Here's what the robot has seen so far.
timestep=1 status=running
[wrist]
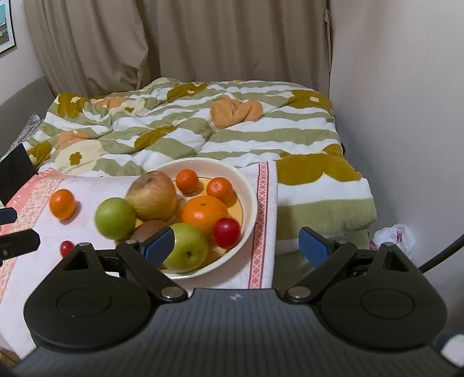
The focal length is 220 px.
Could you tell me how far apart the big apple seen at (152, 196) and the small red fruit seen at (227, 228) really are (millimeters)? 102
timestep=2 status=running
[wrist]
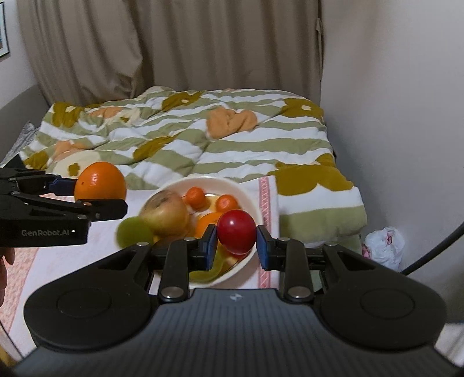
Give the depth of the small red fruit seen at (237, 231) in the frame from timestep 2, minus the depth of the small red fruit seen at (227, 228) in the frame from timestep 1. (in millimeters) -98
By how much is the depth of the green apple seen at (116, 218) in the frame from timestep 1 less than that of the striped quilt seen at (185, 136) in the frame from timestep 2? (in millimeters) 579
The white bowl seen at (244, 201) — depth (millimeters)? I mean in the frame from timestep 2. 340
